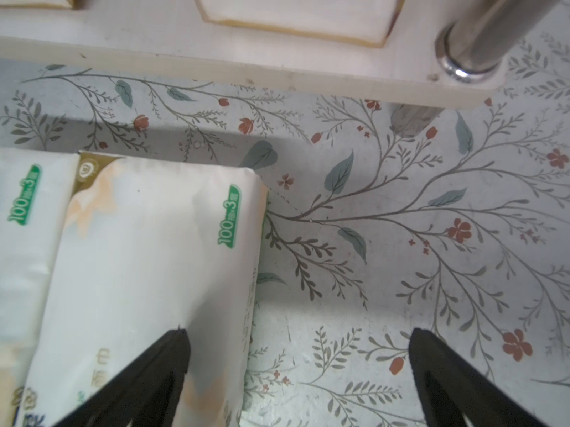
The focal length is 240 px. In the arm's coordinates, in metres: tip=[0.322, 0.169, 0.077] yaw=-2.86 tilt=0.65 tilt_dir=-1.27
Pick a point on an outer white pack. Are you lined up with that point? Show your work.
Outer white pack: at (17, 184)
Where the gripper would land if lowered straight down: (301, 310)
Gap right in the picture ~ -0.138 m
Gap up in the picture ~ 0.064 m
Picture right, in the arm's axes = (cos(yaw), sin(yaw)) = (cos(-2.86), sin(-2.86)) = (-0.961, -0.278)
Picture up, in the arm's axes = (-sin(yaw), cos(yaw)) = (0.278, -0.961)
Move = gap right * picture right + gap up * picture up = -0.138 * (-0.961, -0.278) + 0.064 * (0.278, -0.961) = (0.150, -0.023) m
New position = tip + move = (0.322, 0.169) + (0.150, -0.023) = (0.472, 0.146) m
Length of the move = sqrt(0.150**2 + (-0.023)**2) = 0.152 m
Lined up (within 0.02 m)? 0.152 >= 0.02, so no
